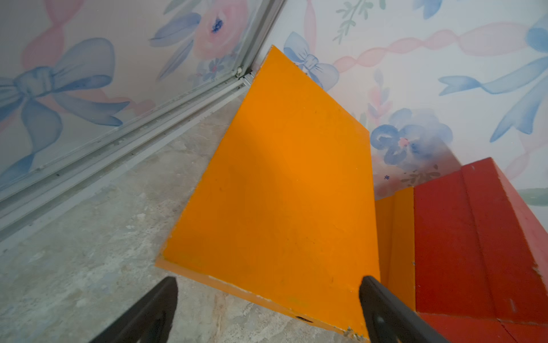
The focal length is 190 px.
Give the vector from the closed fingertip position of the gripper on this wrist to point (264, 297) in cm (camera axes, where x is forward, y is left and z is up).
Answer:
(6.4, 0.5, -4.5)

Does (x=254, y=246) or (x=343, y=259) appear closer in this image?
(x=254, y=246)

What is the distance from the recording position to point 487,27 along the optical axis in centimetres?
29.3

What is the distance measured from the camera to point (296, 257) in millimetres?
191

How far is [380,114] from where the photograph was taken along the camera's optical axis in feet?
1.40

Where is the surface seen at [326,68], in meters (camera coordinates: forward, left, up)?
(0.423, -0.124, 0.219)

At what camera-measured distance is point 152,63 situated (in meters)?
0.26

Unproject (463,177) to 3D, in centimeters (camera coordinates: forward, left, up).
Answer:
(33.4, -33.8, -0.4)

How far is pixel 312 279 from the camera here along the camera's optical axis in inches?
7.54

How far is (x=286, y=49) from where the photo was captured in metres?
0.44

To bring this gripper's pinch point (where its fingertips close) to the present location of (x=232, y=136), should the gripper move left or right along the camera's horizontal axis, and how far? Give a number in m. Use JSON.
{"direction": "left", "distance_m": 0.040}

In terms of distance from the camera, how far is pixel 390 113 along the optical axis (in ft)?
1.37

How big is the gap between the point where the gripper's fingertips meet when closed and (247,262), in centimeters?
7.3

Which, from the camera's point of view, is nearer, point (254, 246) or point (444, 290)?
point (254, 246)

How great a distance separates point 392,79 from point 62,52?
48.2cm

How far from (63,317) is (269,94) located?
30.7 centimetres

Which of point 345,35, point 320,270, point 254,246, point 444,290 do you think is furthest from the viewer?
point 345,35

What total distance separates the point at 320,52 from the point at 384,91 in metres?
0.15

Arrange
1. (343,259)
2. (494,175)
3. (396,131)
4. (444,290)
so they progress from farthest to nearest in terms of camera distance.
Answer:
(396,131) > (494,175) > (444,290) > (343,259)

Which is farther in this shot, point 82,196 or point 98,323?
point 82,196

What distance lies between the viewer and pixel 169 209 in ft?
0.83

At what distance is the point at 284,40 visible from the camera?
1.406ft

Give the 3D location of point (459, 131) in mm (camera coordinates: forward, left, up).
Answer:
(380, -375, 80)

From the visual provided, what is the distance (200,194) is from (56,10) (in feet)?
0.56

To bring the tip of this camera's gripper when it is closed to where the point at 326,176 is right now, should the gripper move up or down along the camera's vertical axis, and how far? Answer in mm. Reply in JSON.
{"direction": "up", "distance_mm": 48}

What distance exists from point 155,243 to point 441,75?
52.3cm

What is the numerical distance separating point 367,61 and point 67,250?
0.52m
